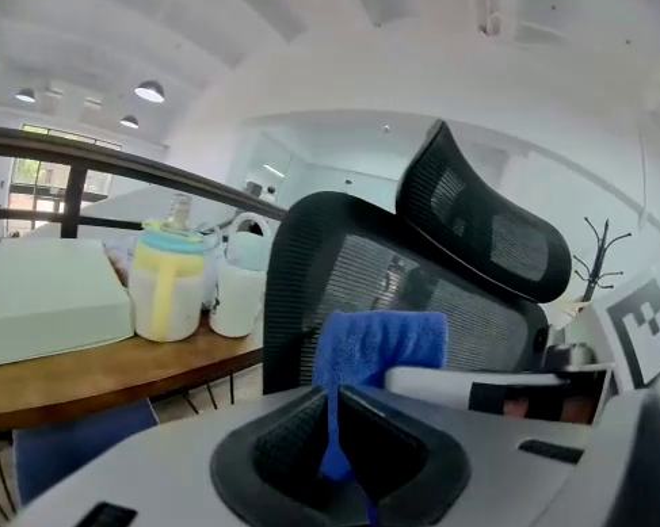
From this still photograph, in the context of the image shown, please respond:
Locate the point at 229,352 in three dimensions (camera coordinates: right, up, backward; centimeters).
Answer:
(-16.7, -14.5, -29.7)

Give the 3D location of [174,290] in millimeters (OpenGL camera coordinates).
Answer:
(-213, -32, -239)

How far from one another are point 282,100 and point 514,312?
2994mm

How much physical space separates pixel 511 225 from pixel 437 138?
0.700 feet

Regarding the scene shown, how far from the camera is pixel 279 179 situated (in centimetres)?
406.4

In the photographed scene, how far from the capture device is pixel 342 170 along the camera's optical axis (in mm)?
4057

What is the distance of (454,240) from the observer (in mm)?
229

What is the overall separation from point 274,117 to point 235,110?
3.514ft

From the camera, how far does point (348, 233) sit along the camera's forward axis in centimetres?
20.2

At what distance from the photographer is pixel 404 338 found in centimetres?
13.2

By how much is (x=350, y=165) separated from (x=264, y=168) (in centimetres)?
164.9

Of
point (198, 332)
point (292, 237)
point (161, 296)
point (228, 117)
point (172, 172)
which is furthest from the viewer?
point (228, 117)

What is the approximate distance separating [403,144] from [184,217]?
362.0 centimetres

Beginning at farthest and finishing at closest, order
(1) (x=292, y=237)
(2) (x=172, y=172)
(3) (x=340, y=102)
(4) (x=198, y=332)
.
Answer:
1. (3) (x=340, y=102)
2. (2) (x=172, y=172)
3. (4) (x=198, y=332)
4. (1) (x=292, y=237)

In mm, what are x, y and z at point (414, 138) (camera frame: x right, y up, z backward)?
(1294, 1978, -2874)

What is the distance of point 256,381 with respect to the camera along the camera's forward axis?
1.12 metres

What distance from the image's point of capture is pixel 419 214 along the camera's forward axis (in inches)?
7.83

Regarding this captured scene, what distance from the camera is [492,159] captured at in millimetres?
2403

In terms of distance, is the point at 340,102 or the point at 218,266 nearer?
the point at 218,266

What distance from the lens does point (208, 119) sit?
322.0 cm

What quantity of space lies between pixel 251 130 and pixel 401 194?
377.3cm

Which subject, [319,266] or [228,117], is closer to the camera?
[319,266]

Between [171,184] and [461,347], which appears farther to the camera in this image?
[171,184]
